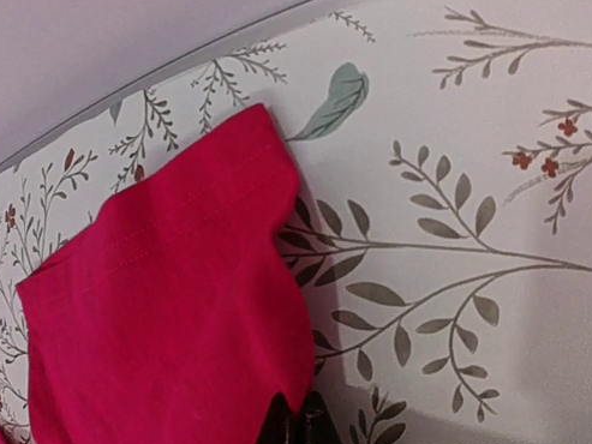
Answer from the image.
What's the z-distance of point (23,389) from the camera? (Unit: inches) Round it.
Approx. 7 in.

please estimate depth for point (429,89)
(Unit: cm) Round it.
Approx. 10 cm.

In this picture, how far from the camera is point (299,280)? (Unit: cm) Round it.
Approx. 11 cm.

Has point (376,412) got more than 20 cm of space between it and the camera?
No.

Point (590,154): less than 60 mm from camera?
No.

